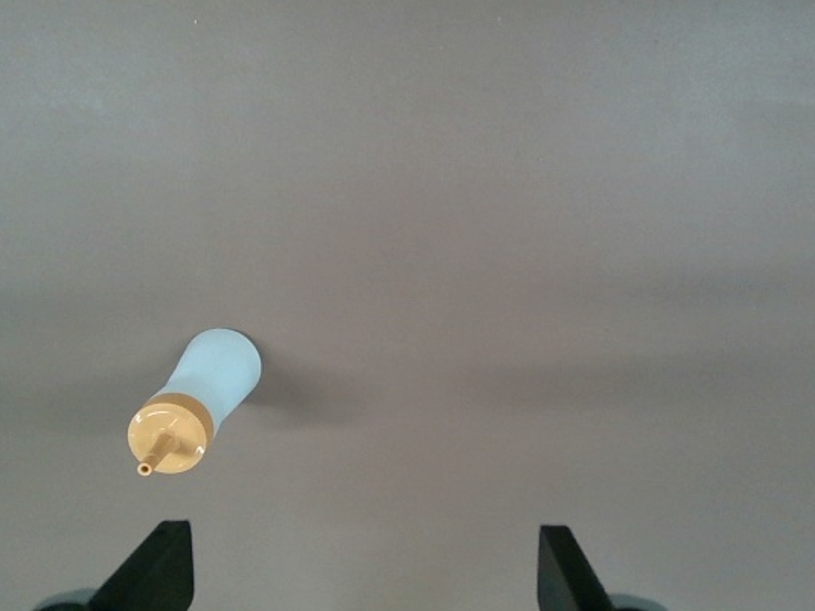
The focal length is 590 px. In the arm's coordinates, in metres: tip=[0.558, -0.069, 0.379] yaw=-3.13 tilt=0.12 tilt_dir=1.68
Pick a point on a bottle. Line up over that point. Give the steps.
Bottle: at (172, 430)
Going straight down, the gripper lands at: (388, 290)
Error right in the image ~ -0.142 m
Error up in the image ~ -0.064 m
Image right, in the arm's axes = (cos(yaw), sin(yaw)) = (cos(-3.13), sin(-3.13)) = (-1.000, -0.012)
Image up, in the arm's axes = (-sin(yaw), cos(yaw)) = (0.012, -1.000)
Move = error right * image right + error up * image up = -0.142 * (-1.000, -0.012) + (-0.064) * (0.012, -1.000) = (0.141, 0.066) m
Target = tip + move = (0.558, -0.069) + (0.141, 0.066) = (0.699, -0.003) m
Distance to move = sqrt(0.141**2 + 0.066**2) = 0.156 m
Lined up to begin with (within 0.02 m)? 0.156 >= 0.02, so no
